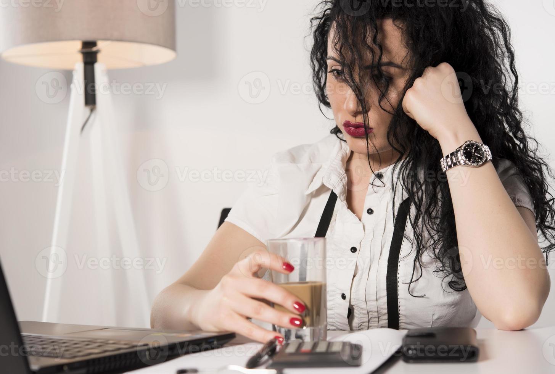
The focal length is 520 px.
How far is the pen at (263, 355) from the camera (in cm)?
57.0
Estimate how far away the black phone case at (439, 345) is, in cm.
57.5
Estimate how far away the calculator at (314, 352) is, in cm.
54.0
